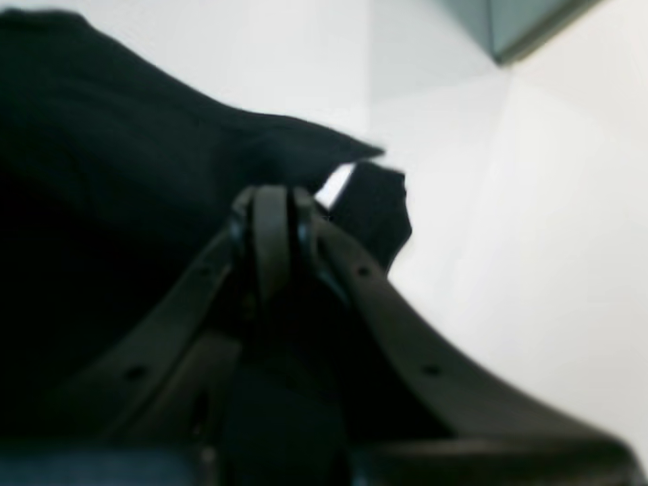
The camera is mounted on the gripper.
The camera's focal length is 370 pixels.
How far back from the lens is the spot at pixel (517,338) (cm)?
30.0 cm
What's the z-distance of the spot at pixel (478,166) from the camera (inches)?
12.7 in
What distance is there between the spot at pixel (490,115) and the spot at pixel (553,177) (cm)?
8.5 cm
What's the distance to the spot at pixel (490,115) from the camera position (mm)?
341 mm
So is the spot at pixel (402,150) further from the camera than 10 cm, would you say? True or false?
true
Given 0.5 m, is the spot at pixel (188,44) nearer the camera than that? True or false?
true
